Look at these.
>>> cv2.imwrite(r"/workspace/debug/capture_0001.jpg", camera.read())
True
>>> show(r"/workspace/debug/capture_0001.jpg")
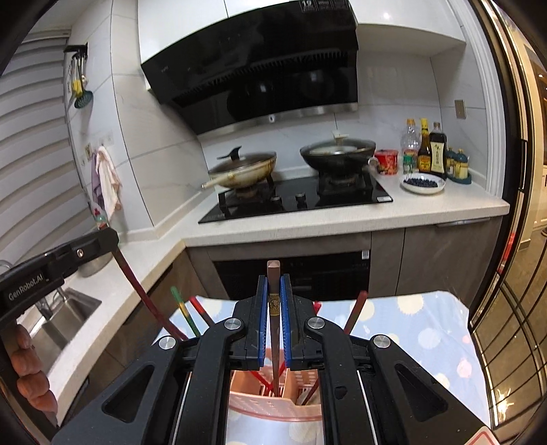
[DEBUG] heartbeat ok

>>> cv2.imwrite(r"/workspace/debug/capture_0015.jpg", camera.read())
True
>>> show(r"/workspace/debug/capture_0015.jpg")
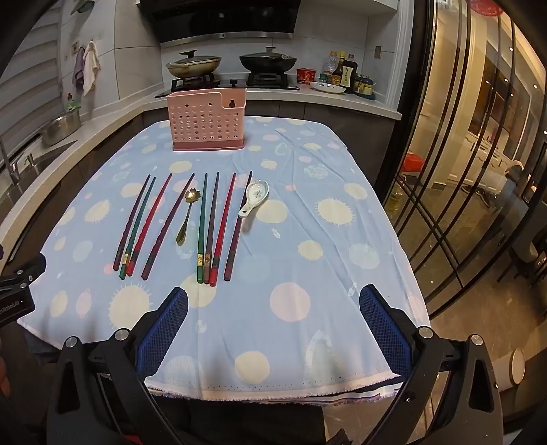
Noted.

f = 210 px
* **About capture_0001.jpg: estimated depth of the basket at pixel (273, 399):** 16.3 cm
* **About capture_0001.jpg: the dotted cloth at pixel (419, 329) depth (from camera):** 30.3 cm
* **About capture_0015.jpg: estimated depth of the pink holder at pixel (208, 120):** 42.2 cm
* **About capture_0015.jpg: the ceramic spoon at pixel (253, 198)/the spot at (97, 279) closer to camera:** The spot at (97, 279)
